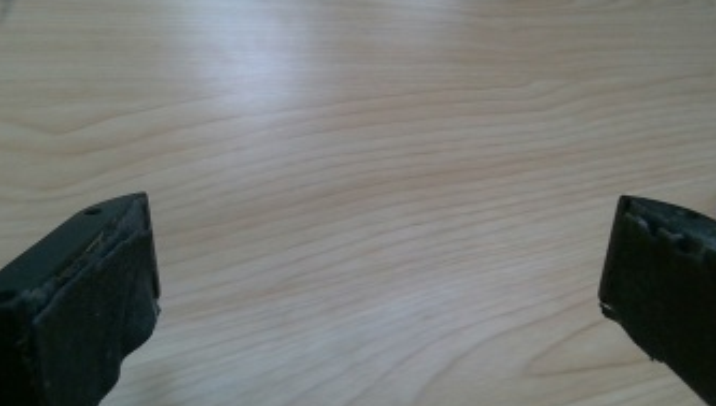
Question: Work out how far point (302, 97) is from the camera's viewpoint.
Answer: around 8 inches

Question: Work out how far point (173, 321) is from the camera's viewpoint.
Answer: around 5 inches

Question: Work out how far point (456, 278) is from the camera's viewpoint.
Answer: around 6 inches

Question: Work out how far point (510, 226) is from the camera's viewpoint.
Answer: around 7 inches

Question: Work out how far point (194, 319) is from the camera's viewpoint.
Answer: around 5 inches

